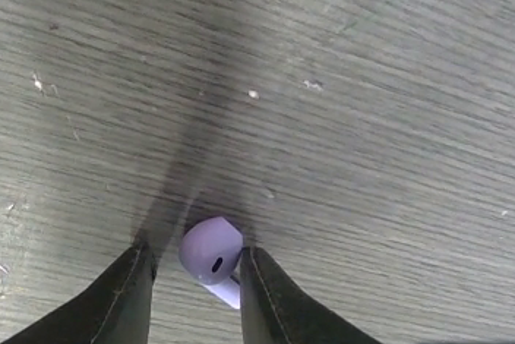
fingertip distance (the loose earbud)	7 mm
